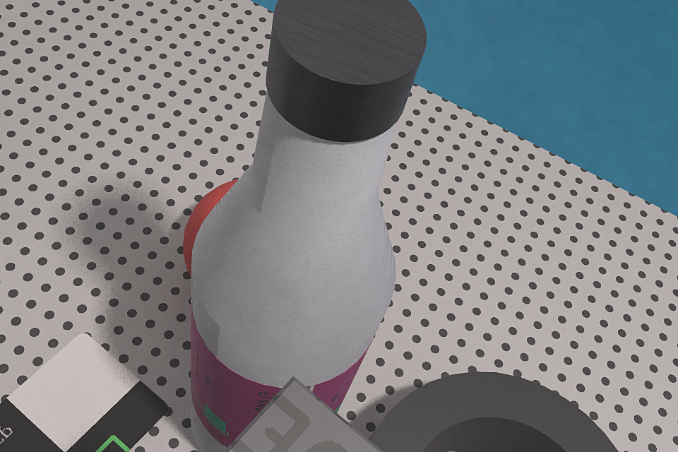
Determine whether the bottle located at (303, 217) is located at a distance greater than 26 centimetres from the camera. Write 1 for yes and 0 for no.

0

Find the real distance, not the image one, between the spot at (44, 352) and the bottle located at (303, 217).

21.1 centimetres

How far back from the lens is the spot at (376, 393)?

35.7 centimetres

How far is the spot at (494, 167) located from the spot at (183, 394)?

21.3 centimetres

What is the range offset of the spot at (44, 352) behind the spot at (355, 33)?

19.3 centimetres

Less than 70 centimetres between the lens and the spot at (494, 167)? Write 1 for yes and 0 for no.

1

